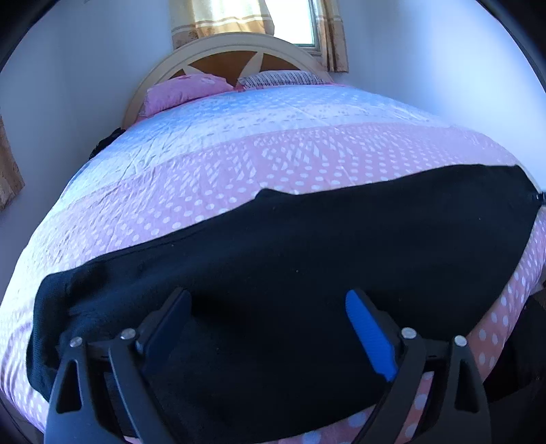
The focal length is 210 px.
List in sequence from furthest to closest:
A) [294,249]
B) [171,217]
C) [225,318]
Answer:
[171,217]
[294,249]
[225,318]

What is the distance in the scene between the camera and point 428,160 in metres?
0.243

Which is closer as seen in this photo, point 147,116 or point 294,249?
point 294,249

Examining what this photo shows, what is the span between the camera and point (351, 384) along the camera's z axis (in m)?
0.079

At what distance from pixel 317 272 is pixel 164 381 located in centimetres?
11.2

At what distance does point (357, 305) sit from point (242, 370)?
0.220 ft

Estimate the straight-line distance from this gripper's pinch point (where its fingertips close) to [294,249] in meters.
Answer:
0.031

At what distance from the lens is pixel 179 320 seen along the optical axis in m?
0.091

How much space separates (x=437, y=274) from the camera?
0.348 feet

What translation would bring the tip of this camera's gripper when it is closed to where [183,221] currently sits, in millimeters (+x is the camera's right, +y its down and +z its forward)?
(-82, -47, 65)

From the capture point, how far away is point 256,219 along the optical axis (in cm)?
15.3

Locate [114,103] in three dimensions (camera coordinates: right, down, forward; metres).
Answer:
(-1.313, -1.131, 1.174)

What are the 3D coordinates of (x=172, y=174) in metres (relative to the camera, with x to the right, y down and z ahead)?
(-0.142, -0.090, 0.283)

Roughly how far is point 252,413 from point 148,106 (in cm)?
154.5

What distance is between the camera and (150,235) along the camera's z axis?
0.613 feet

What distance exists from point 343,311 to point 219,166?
0.246 meters

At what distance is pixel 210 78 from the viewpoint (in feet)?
3.522

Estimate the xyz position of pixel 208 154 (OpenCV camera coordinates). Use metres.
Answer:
(-0.096, -0.131, 0.316)

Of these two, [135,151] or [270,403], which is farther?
[135,151]

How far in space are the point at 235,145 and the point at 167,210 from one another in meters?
0.176

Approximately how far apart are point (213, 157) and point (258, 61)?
1645 millimetres

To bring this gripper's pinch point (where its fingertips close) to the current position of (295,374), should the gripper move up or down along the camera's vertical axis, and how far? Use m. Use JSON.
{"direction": "down", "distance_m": 0.036}

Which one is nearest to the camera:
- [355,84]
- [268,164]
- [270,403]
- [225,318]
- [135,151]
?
[270,403]

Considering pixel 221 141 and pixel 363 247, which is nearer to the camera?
pixel 363 247

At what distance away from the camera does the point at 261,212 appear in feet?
0.513

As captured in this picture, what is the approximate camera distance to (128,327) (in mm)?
105

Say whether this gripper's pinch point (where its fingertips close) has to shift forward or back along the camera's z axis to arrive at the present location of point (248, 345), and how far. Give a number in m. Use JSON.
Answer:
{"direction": "back", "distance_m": 0.031}
